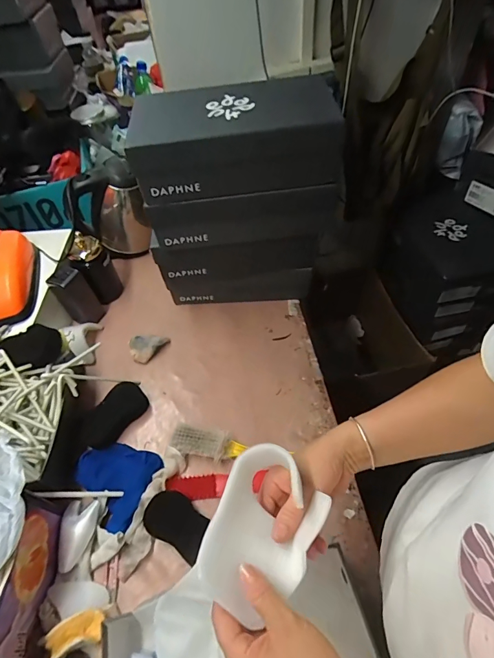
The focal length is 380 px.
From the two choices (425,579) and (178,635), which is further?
(178,635)

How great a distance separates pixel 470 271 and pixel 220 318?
0.591 metres

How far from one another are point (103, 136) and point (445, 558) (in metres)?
1.206

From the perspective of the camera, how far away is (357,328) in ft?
4.712

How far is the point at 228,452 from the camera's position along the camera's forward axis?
62.2 centimetres

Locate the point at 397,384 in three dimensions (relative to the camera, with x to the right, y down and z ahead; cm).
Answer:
(39.8, 14.8, 101.2)

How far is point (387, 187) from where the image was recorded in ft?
3.165

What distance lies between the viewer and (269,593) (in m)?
0.322

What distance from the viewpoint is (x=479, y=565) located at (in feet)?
0.799

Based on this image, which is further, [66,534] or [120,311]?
[120,311]

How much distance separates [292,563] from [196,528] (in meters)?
0.244

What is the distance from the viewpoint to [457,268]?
886mm

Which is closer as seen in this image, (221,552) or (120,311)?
(221,552)

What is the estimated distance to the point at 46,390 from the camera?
60.5cm

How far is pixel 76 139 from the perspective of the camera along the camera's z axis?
1.012m

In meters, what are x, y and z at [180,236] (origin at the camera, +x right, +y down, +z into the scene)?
(-0.110, -0.153, 0.636)

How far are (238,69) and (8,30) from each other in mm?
584

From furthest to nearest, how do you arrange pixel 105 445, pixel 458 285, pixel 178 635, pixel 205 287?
pixel 458 285
pixel 205 287
pixel 105 445
pixel 178 635

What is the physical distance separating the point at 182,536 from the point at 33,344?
0.388 meters

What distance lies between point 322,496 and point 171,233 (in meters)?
0.457

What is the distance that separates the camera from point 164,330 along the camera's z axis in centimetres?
80.2

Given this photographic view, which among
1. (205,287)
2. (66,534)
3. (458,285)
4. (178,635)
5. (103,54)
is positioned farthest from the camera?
(103,54)

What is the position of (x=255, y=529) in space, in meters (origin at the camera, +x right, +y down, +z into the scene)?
(0.008, 0.191, 0.365)
